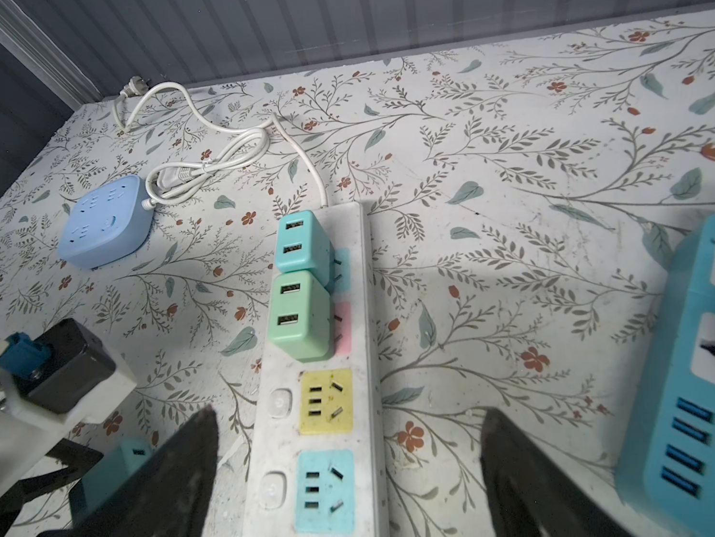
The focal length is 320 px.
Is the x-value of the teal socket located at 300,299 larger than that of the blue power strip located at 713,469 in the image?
no
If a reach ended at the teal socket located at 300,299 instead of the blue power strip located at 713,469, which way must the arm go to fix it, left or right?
right
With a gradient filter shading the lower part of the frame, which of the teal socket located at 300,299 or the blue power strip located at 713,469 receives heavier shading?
the blue power strip
